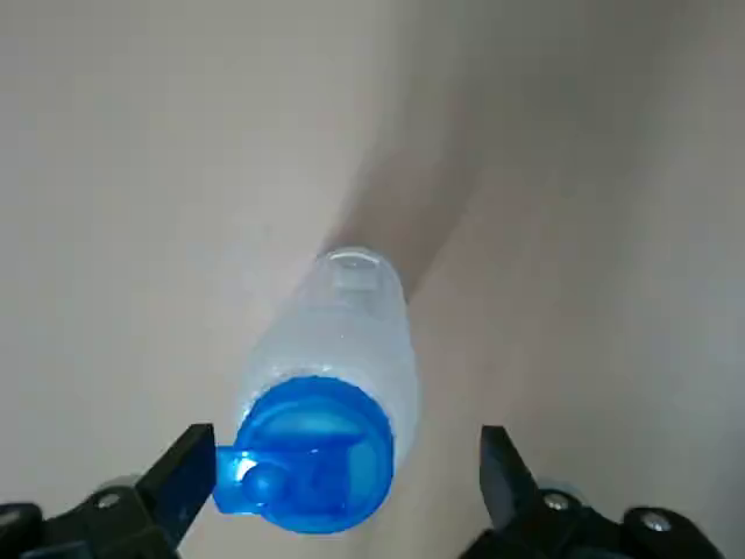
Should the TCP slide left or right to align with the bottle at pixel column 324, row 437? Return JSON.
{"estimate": "left"}
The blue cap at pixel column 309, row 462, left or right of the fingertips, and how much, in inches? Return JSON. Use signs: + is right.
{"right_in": -0.6}
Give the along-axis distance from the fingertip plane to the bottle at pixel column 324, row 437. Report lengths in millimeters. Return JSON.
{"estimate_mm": 7}
